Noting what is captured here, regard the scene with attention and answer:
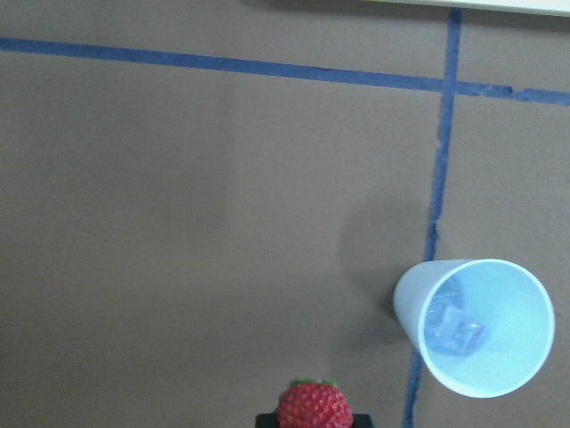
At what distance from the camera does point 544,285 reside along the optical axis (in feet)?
1.042

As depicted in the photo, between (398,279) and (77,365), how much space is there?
24.8cm

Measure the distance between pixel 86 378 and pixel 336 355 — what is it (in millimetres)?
187

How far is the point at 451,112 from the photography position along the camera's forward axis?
31.5 cm

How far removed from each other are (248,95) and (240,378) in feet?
0.694

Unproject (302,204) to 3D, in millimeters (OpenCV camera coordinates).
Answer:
(13, -9, 312)

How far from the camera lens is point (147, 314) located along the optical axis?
1.012ft

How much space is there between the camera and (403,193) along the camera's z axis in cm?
31.4

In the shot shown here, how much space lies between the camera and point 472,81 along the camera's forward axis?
0.315m

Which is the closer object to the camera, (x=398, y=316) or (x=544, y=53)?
(x=398, y=316)

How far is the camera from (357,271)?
0.313 m

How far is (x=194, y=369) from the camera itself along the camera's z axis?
309 millimetres

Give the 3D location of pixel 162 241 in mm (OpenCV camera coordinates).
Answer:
(-92, 18, 309)

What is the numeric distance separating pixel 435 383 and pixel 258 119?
240mm

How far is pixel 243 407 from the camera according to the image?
1.018ft

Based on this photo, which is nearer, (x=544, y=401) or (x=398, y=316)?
(x=398, y=316)

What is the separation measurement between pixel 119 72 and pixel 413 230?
0.250 metres

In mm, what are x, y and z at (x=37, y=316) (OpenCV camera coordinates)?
(-183, 74, 306)

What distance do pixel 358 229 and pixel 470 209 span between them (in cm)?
8.7

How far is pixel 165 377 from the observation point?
0.309m
